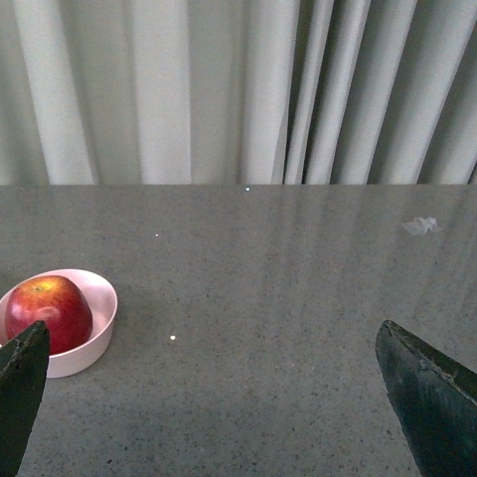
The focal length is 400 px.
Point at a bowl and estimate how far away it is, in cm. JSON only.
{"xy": [98, 292], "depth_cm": 42.2}
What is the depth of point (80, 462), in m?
0.304
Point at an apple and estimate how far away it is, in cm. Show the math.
Position in the image: (51, 298)
Opposite edges: (5, 315), (91, 315)
Apparent span = 91 − 5 = 86 px
True span ≈ 7.8 cm
Distance = focal length × true span ÷ apparent span = 400 × 7.8 ÷ 86 = 36.3 cm
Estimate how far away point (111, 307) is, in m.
0.400
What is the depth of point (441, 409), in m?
0.078
